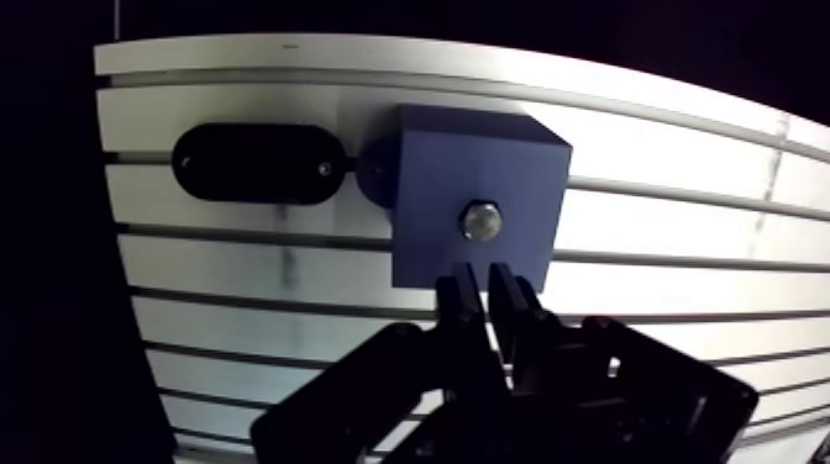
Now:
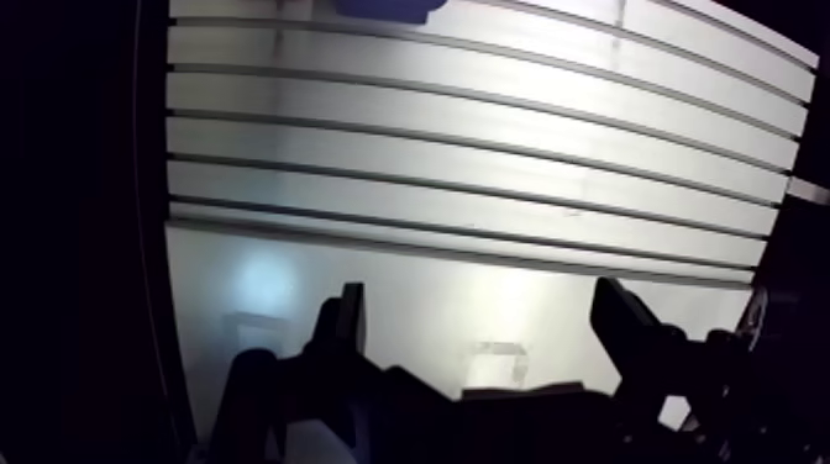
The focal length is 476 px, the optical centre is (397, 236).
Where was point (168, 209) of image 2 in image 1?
[175, 439]
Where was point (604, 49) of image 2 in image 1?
[745, 234]
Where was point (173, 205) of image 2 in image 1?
[179, 436]
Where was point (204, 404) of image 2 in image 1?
out of view
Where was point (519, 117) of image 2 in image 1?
hidden
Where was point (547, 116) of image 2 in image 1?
[665, 327]
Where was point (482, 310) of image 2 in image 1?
out of view
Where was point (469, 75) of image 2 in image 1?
[575, 296]
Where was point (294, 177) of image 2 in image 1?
hidden
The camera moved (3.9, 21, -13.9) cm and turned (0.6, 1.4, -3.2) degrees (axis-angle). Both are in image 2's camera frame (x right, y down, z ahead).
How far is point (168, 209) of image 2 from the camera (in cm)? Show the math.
Match in image 1: (175, 439)
Lens distortion: too large to triangulate
Depth: about 50.8 cm
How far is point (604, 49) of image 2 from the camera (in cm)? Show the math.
Match in image 1: (745, 234)
Lens distortion: too large to triangulate
Depth: about 43.2 cm
